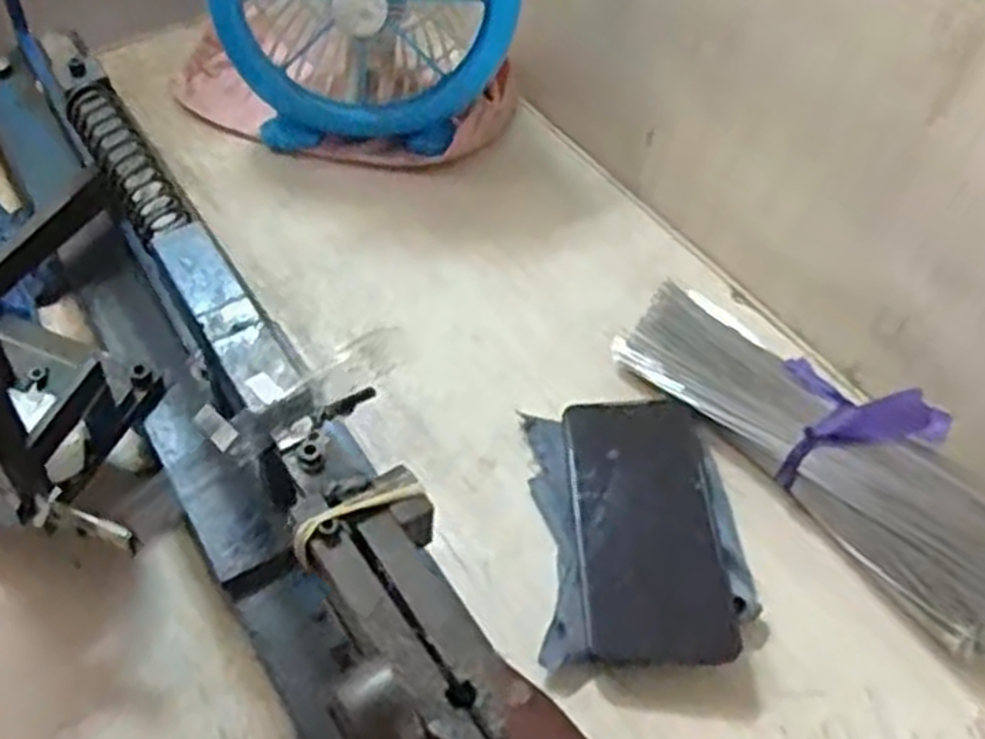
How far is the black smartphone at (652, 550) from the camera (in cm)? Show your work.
Opposite edges: (637, 401), (666, 666)
True span across the line of sight ~ 15.1 cm
Span in pixels = sqrt((666 - 637)**2 + (666 - 401)**2) = 267 px
Focal length ~ 950 px
Distance = focal length * true span / span in pixels = 950 * 15.1 / 267 = 53.7 cm
